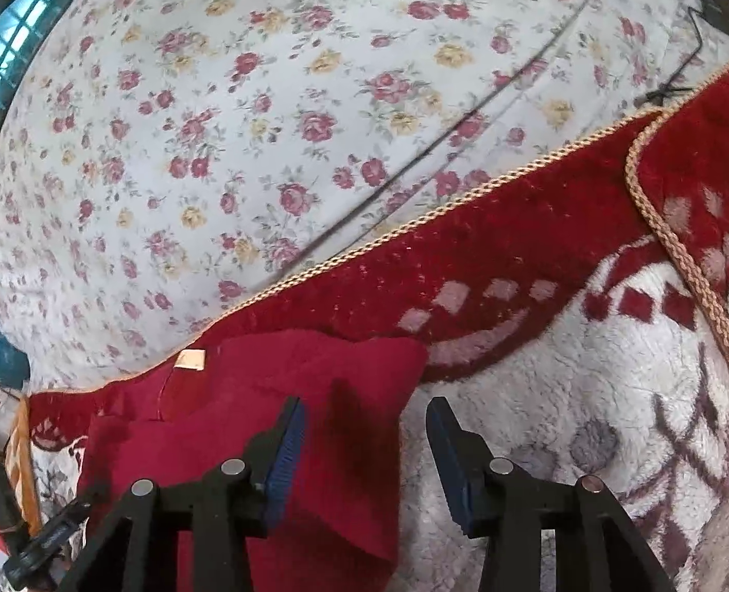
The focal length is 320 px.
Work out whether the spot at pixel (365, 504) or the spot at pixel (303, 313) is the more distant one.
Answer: The spot at pixel (303, 313).
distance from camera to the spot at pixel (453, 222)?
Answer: ~9.1 inches.
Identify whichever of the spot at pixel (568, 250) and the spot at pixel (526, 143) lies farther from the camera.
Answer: The spot at pixel (526, 143).
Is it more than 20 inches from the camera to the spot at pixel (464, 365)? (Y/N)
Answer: N.
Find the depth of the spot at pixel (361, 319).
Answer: ~8.9 inches.
